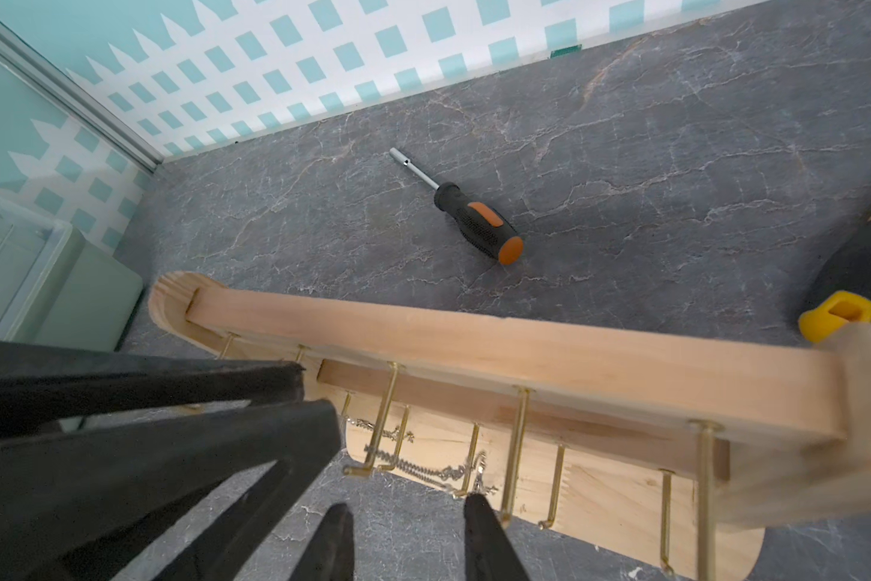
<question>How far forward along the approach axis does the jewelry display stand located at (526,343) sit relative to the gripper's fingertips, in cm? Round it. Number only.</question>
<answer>3</answer>
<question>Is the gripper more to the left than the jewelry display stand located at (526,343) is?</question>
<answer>Yes</answer>
